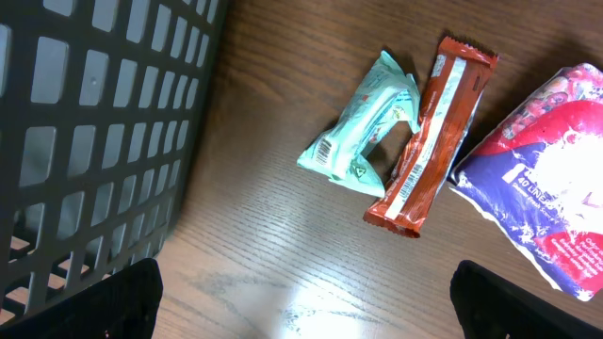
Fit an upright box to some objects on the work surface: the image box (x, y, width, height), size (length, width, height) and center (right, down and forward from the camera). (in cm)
- crumpled turquoise wrapper: [298, 51, 122, 147], [12.2, 7.3, 5.0], [6.1, -3.2, 26.4] cm
- brown snack bar wrapper: [364, 37, 133, 200], [16.9, 4.7, 3.6], [11.0, -2.5, 26.4] cm

